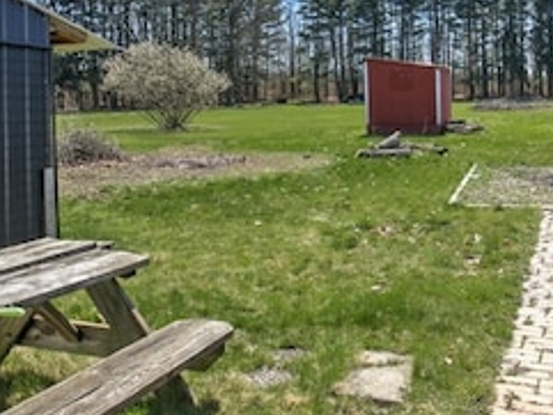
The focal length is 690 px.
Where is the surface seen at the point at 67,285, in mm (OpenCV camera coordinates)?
(-934, 337, 3328)

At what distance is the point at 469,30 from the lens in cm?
5677

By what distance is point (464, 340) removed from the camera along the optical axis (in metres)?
4.38

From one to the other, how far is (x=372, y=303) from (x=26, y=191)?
4.03 meters

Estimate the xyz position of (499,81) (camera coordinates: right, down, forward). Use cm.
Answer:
(1961, -1107, 5771)

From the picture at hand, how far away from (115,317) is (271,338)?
1.07m

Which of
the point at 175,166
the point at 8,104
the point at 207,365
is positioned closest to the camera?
the point at 207,365

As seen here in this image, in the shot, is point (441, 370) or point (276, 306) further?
point (276, 306)

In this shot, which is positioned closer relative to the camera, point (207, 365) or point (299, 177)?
point (207, 365)

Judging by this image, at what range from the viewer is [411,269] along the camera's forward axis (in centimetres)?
600

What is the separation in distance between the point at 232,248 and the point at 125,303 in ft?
10.3

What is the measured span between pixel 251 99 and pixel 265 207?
4788 centimetres

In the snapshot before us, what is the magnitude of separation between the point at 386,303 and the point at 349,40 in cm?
5542

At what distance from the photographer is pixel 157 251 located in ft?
23.2

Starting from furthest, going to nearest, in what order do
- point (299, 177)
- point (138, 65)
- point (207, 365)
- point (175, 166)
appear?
point (138, 65), point (175, 166), point (299, 177), point (207, 365)

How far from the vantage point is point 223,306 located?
521 cm

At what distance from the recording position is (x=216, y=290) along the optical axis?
5610mm

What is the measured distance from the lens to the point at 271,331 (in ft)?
15.3

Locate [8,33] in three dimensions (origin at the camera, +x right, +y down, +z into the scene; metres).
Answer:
(-2.62, -1.74, 6.94)

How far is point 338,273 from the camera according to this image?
5953 millimetres

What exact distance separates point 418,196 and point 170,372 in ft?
23.5

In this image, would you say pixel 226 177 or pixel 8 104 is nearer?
pixel 8 104

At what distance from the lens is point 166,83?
22.5 metres
